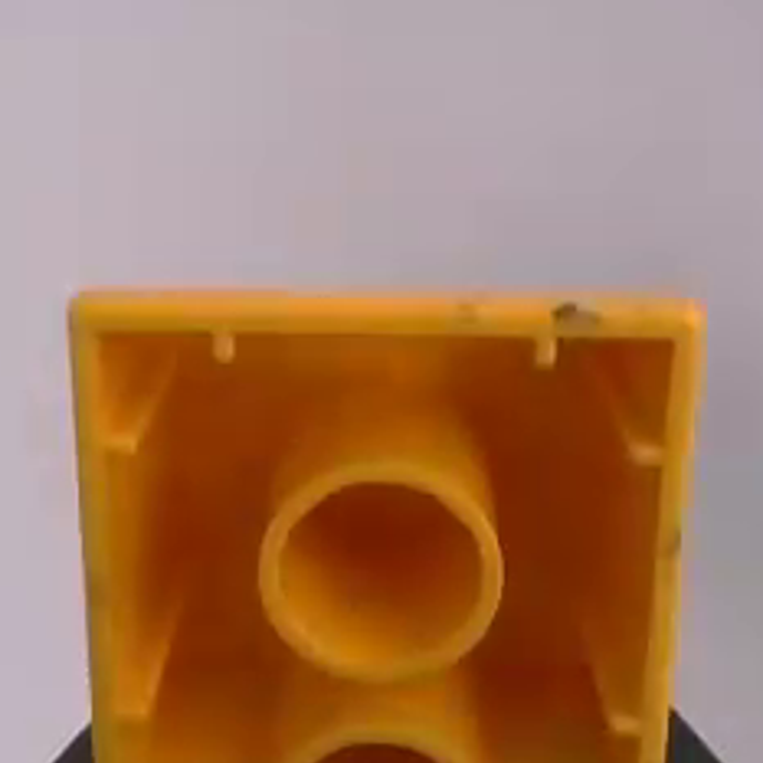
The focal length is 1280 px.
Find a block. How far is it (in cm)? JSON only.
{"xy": [388, 519], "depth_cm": 8.0}
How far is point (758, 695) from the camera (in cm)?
38.6
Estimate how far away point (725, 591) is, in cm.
40.1
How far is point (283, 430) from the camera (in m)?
0.08
